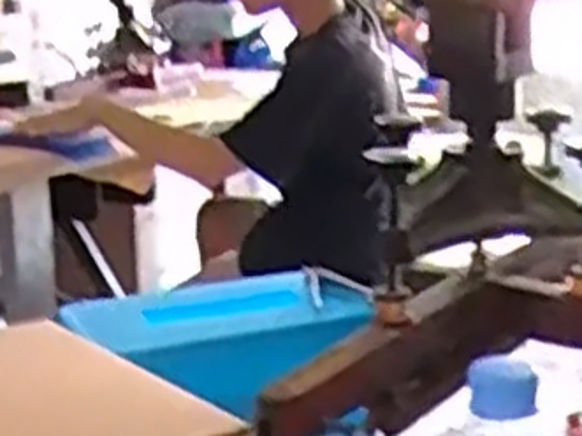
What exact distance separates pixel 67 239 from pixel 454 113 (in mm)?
1975

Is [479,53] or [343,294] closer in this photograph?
[479,53]

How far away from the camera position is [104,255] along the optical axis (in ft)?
9.19

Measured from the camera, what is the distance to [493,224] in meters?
0.78

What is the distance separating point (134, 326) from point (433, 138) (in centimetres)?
24.5

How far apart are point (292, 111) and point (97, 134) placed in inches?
14.26

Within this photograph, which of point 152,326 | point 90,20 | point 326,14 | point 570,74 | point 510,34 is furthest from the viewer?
point 90,20

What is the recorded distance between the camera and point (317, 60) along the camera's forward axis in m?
2.03

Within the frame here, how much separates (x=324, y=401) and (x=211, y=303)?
9.16 inches

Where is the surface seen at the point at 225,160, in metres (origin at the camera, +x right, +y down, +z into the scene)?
(-0.133, -0.118, 2.386)

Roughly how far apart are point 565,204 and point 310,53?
4.210ft

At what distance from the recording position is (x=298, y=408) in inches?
24.40

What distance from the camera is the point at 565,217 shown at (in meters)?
0.79

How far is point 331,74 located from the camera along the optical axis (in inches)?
80.85

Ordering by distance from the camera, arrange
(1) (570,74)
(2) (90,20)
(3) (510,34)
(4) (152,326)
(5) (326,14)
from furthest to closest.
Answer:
(2) (90,20) → (5) (326,14) → (1) (570,74) → (4) (152,326) → (3) (510,34)

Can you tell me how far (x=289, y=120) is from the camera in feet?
6.76

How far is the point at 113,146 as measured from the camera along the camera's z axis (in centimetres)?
215.5

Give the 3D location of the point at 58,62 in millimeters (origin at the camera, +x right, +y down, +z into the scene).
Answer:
(-498, -335, 2514)

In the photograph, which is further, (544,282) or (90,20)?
(90,20)

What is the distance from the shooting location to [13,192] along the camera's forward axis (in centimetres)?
213.8

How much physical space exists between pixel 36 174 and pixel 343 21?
61.1cm

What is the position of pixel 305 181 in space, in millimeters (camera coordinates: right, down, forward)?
(26, -67, 2149)

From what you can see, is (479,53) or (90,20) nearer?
(479,53)
